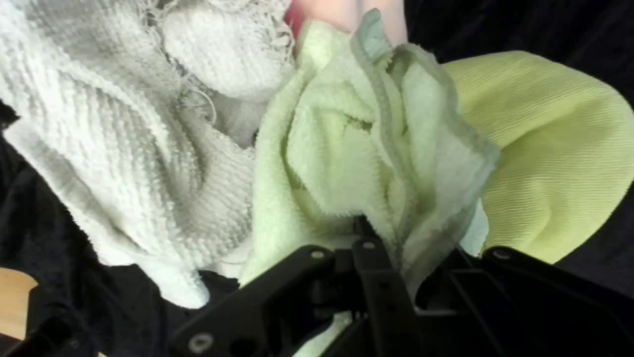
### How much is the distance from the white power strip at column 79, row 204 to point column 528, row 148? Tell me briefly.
I can't answer that: there isn't a white power strip in the photo.

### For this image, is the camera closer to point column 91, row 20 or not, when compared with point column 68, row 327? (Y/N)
Y

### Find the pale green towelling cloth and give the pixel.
column 342, row 158

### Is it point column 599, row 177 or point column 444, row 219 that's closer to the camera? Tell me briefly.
Point column 444, row 219 sits closer.

